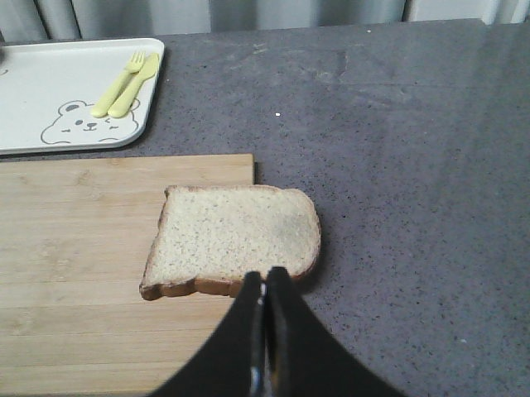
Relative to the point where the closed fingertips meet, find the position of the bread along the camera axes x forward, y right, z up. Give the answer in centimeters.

[22.1, -3.8, -0.4]

